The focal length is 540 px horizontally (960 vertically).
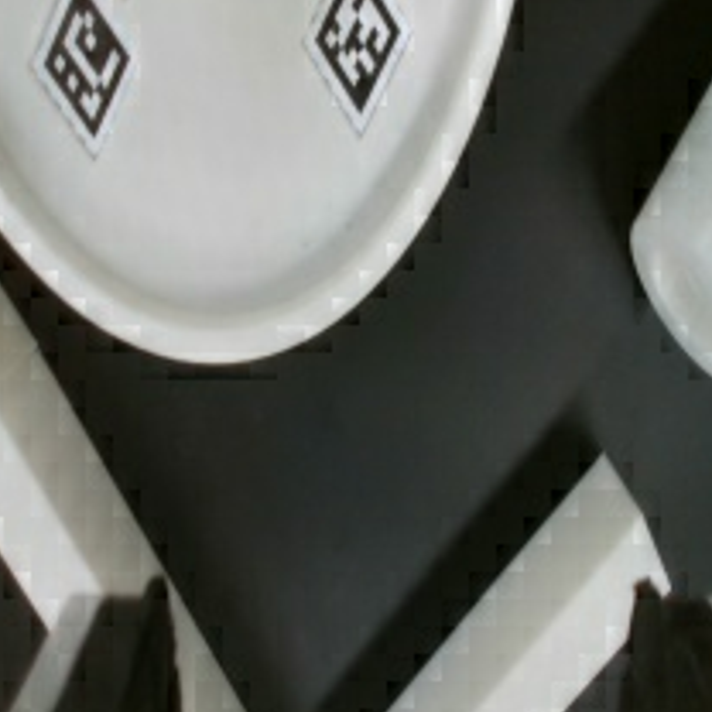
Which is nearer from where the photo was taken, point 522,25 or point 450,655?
point 522,25

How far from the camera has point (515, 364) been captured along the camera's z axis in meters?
0.199

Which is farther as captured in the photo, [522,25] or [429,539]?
[429,539]

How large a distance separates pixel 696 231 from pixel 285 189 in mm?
128

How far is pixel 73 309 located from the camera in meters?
0.193

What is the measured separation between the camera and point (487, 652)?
7.80 inches

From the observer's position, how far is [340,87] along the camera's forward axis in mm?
180

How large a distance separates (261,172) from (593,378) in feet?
0.420

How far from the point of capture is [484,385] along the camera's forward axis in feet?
0.655

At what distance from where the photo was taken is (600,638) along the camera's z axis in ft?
0.631

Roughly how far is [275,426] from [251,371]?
1.5cm

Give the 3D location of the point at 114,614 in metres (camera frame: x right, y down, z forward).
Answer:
(-0.033, 0.020, 0.076)

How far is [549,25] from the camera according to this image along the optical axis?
17.9 centimetres

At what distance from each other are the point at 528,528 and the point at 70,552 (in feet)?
0.544

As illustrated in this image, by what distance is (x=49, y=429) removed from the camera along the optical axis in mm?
188

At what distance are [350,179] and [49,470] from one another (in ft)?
0.378

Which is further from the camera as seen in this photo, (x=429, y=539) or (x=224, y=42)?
(x=429, y=539)

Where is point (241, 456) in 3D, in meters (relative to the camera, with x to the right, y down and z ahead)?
(-0.043, 0.021, 0.203)

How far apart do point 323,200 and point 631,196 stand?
10.8cm

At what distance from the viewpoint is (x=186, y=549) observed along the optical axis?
0.209 m

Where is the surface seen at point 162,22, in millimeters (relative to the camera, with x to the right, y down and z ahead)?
(-62, -61, 176)
